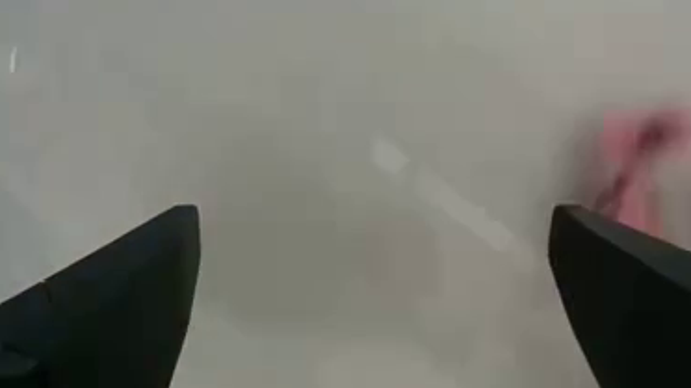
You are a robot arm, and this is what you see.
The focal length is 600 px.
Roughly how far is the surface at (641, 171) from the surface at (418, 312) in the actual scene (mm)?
103 mm

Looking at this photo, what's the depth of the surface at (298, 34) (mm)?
229 mm

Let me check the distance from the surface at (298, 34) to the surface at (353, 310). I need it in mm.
108 mm

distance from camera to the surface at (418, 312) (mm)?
237 mm

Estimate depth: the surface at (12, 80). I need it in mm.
222 mm

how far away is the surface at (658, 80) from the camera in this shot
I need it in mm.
240 mm

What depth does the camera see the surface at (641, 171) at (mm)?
238 mm

